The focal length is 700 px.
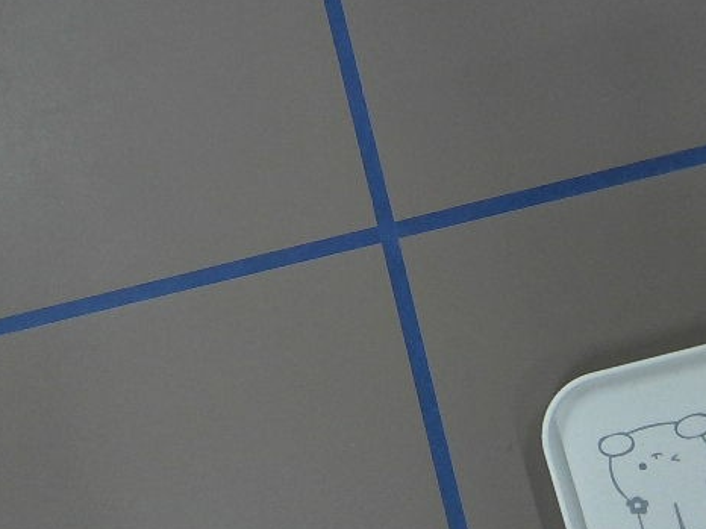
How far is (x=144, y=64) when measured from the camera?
42.9 centimetres

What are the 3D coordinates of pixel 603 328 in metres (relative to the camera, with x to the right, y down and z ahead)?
(0.137, 0.035, 0.385)

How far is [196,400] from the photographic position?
0.41 meters

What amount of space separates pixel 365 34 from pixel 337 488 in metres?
0.26

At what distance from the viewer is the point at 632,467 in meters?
0.38

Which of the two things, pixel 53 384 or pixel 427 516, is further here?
pixel 53 384

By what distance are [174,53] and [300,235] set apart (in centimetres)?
13.7

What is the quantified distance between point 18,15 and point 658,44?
387mm

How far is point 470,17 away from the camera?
1.328 feet

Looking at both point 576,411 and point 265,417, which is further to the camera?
point 265,417

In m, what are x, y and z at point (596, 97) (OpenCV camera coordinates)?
(0.136, -0.094, 0.393)

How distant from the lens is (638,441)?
377 millimetres

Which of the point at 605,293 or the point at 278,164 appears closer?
the point at 605,293

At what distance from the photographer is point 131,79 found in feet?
1.41

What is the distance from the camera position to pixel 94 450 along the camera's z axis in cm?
41.9

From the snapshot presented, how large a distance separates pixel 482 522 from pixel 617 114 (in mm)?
237

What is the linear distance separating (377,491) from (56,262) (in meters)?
0.23

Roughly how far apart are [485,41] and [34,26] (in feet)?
0.92

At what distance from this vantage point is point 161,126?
42.6cm

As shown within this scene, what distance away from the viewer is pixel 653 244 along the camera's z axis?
0.38 m

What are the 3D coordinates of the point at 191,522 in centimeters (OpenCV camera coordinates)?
(-9.3, 14.8, 40.9)
